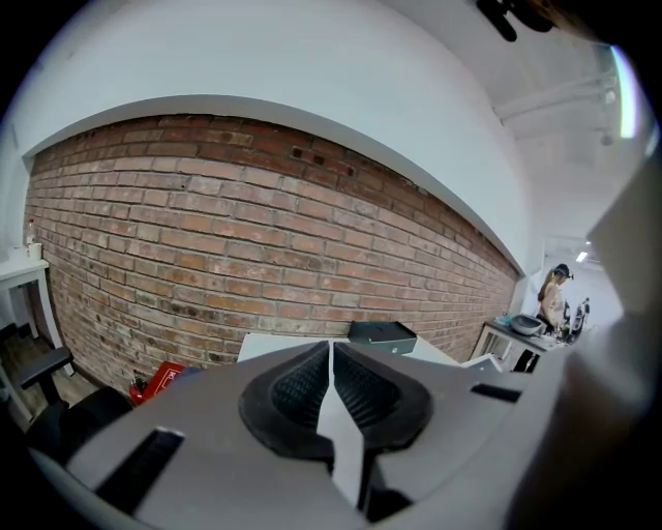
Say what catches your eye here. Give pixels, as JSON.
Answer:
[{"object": "person", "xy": [557, 296]}]

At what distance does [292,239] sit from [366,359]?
45.9 centimetres

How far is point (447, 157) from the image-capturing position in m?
0.469

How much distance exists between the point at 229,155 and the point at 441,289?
44.79 inches

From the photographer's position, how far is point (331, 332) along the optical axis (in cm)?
58.8

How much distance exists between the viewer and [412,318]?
72.8 cm

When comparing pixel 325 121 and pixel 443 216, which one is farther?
pixel 443 216

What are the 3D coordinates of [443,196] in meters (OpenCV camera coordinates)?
(0.497, -0.306, 0.572)

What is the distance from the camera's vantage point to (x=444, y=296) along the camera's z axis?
798mm

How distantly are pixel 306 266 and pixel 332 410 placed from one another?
421 mm

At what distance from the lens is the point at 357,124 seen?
1.151 ft

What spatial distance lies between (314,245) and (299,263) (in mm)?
78

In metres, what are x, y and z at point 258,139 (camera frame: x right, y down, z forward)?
(-0.240, -0.415, 0.403)

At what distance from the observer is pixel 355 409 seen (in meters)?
0.077

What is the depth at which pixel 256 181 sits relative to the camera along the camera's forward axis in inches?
16.88

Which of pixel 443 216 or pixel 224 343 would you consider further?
pixel 443 216

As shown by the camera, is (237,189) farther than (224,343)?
No

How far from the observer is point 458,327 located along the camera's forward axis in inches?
37.18
